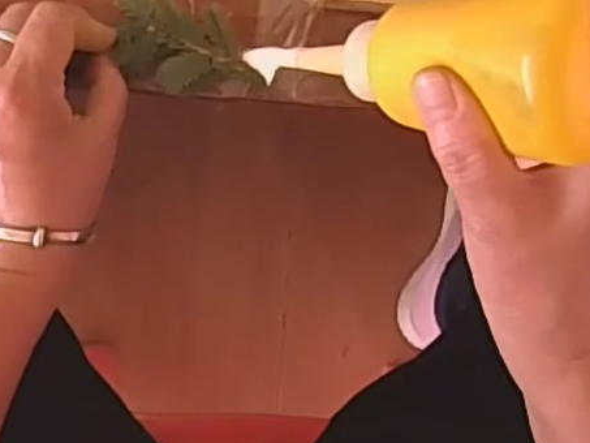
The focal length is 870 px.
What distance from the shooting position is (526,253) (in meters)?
0.289

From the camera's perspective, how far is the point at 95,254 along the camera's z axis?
0.809 meters

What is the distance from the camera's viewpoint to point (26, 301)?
0.368m

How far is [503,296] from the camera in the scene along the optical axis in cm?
30.2

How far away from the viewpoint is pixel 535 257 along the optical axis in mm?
290

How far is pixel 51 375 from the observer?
1.654 feet

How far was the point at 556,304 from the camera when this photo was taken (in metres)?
0.298

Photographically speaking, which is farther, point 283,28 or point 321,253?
point 321,253

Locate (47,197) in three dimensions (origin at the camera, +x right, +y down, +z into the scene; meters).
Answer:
(-0.106, -0.010, 0.372)

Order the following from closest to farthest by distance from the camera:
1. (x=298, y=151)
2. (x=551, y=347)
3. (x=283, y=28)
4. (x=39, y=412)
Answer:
(x=551, y=347), (x=283, y=28), (x=39, y=412), (x=298, y=151)

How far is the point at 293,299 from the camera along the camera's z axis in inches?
33.55

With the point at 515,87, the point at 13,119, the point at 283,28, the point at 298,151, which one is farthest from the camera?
the point at 298,151

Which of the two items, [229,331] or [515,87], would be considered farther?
[229,331]

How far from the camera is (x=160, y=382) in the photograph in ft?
2.792

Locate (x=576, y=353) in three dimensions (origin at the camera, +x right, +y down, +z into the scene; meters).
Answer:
(0.100, 0.047, 0.308)

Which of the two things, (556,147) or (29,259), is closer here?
(556,147)

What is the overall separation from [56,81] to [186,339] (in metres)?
0.515

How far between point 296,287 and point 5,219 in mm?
497

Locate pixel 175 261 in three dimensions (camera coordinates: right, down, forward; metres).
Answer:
(-0.114, 0.038, 0.829)

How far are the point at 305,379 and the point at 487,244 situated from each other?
59.5cm

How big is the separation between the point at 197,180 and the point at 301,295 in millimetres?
152

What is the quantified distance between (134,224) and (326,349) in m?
0.224

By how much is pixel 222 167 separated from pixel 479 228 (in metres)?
0.544
